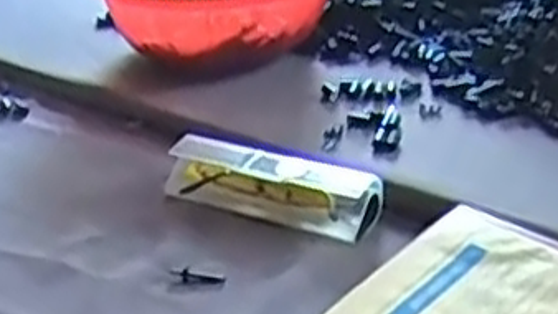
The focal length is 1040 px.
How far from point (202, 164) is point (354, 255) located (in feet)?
0.461

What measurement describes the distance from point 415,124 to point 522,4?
225mm

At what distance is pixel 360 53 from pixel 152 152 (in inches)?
9.65

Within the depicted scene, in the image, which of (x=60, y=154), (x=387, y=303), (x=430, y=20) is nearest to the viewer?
(x=387, y=303)

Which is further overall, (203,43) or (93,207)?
(203,43)

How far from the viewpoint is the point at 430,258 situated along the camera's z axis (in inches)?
25.17

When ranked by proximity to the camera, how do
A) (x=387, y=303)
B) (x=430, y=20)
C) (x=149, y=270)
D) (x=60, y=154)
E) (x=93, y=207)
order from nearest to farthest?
(x=387, y=303), (x=149, y=270), (x=93, y=207), (x=60, y=154), (x=430, y=20)

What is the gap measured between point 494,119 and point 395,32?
19.0 cm

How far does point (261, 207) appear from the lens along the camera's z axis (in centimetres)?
73.3

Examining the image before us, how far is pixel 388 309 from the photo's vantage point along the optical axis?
60.7 cm

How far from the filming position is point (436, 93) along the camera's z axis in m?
0.870

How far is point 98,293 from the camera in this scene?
25.85 inches

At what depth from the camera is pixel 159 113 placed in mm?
882

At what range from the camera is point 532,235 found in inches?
25.57

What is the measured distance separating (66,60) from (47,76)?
37 millimetres

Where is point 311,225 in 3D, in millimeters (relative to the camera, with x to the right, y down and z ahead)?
(22, 47, 712)

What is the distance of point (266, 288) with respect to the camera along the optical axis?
25.65 inches

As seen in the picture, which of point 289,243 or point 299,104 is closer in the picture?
point 289,243

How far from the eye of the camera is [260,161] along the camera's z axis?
2.460 feet

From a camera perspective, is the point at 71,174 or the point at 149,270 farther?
the point at 71,174

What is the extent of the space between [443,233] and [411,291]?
5.7 cm

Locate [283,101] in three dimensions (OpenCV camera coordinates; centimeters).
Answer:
(0.3, -4.8, 89.2)

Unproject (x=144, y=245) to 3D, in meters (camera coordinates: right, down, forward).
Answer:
(-0.092, 0.061, 0.707)
